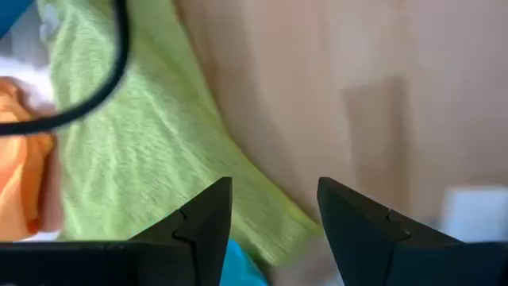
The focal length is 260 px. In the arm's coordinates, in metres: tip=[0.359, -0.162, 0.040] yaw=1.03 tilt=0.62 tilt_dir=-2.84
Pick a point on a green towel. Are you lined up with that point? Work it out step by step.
Green towel: at (151, 149)
Going straight down, the gripper lands at: (310, 181)
Error right in the image ≈ -0.134 m
Error up in the image ≈ 0.021 m
Image right, in the arm's axes = (cos(yaw), sin(yaw)) = (cos(1.03), sin(1.03)) = (0.515, 0.857)
Image up, in the arm's axes = (-sin(yaw), cos(yaw)) = (-0.857, 0.515)
Move = error right × image right + error up × image up = -0.134 × (0.515, 0.857) + 0.021 × (-0.857, 0.515) = (-0.087, -0.104) m
Target = tip + move = (0.359, -0.162) + (-0.087, -0.104) = (0.272, -0.266) m
Length of the move = √((-0.087)² + (-0.104)²) = 0.136 m
Lined up (within 0.02 m)? 0.136 ≥ 0.02, so no
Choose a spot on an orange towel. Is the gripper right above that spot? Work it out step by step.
Orange towel: at (25, 150)
Going straight down, the gripper lands at: (310, 181)
Error right in the image ≈ -0.304 m
Error up in the image ≈ 0.023 m
Image right, in the arm's axes = (cos(yaw), sin(yaw)) = (cos(1.03), sin(1.03)) = (0.515, 0.857)
Image up, in the arm's axes = (-sin(yaw), cos(yaw)) = (-0.857, 0.515)
Move = error right × image right + error up × image up = -0.304 × (0.515, 0.857) + 0.023 × (-0.857, 0.515) = (-0.176, -0.249) m
Target = tip + move = (0.359, -0.162) + (-0.176, -0.249) = (0.183, -0.411) m
Length of the move = √((-0.176)² + (-0.249)²) = 0.305 m
Lined up (within 0.02 m)? 0.305 ≥ 0.02, so no
